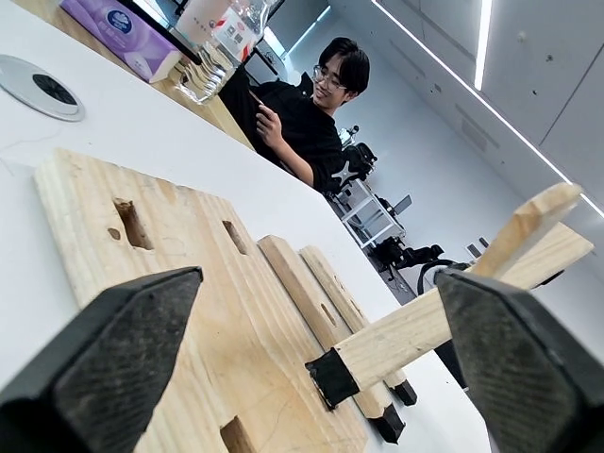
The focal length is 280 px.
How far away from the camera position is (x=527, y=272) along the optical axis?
0.215 metres

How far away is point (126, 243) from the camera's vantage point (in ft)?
0.499

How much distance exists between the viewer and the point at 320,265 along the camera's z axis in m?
0.378

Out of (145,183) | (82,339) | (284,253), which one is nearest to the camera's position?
(82,339)

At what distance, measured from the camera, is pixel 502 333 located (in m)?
0.063

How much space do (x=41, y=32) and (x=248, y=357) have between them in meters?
0.339

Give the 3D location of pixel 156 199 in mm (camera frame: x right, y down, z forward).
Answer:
(-104, -33, 193)

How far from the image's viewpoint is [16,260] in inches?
5.03

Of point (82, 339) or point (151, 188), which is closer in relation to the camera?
point (82, 339)

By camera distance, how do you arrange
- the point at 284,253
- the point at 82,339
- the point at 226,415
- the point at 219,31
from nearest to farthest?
the point at 82,339, the point at 226,415, the point at 284,253, the point at 219,31

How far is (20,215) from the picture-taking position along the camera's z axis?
0.461 ft

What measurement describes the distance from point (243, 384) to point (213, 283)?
6.6cm

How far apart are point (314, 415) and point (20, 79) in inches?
12.04

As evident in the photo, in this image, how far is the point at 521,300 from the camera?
0.210 feet

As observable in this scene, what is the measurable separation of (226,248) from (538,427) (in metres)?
0.203

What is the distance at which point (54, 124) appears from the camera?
19.8 cm

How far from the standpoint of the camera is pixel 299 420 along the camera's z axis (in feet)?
0.564

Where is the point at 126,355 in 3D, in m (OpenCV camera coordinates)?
(-0.039, 0.023, 0.061)

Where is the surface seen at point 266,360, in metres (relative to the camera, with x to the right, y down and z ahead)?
(-0.028, 0.072, 0.180)

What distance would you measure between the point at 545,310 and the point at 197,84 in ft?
1.928

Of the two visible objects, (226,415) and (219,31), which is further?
(219,31)

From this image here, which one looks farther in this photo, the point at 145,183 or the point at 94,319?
the point at 145,183

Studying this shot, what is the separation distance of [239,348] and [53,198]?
0.126 metres
